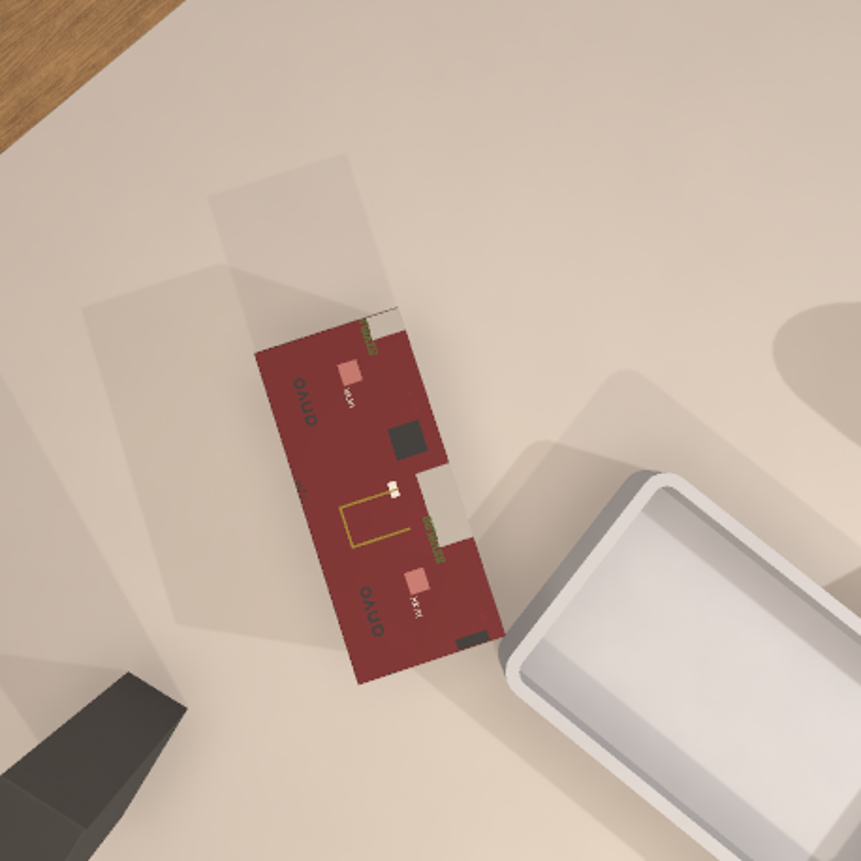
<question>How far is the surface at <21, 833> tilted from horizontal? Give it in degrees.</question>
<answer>0</answer>
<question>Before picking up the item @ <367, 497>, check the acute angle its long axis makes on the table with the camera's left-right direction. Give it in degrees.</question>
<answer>72</answer>
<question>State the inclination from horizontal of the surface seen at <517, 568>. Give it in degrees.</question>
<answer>0</answer>
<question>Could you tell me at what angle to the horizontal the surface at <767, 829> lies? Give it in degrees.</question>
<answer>0</answer>
